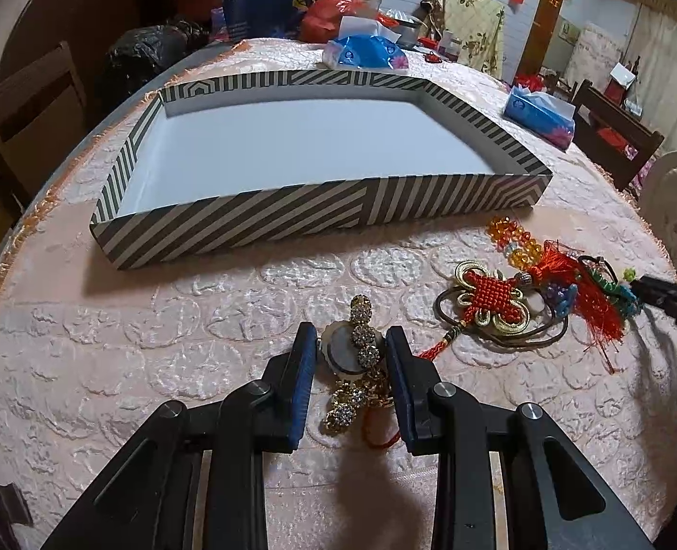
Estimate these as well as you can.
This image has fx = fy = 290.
[request] dist the red tassel at pixel column 597, row 302 to the striped box at pixel column 306, row 221? (Unit: mm) Roughly is fine. Reply in plain English.
[reply] The actual distance between the red tassel at pixel column 597, row 302 and the striped box at pixel column 306, row 221 is close to 207 mm.
[request] Is it the gold rhinestone pendant at pixel column 361, row 335 or the red Chinese knot at pixel column 492, row 295 that's farther from the camera? Reply in plain English.
[reply] In this photo, of the gold rhinestone pendant at pixel column 361, row 335 and the red Chinese knot at pixel column 492, row 295, the more distant one is the red Chinese knot.
[request] What's the depth to the striped box at pixel column 306, row 221? (Unit: mm) Roughly is fine. Reply in plain English.
[reply] Measured from the camera, the striped box at pixel column 306, row 221 is 154 mm away.
[request] How far from the camera would you say the red tassel at pixel column 597, row 302 is? (Unit: mm) Roughly is fine. Reply in plain English.
[reply] The distance from the camera to the red tassel at pixel column 597, row 302 is 149 mm.
